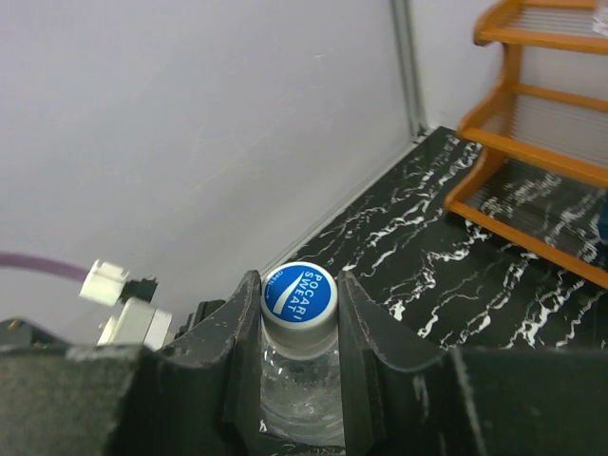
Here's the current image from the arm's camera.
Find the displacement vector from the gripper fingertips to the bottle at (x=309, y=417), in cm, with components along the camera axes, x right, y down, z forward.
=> (0.2, 6.9, 2.7)
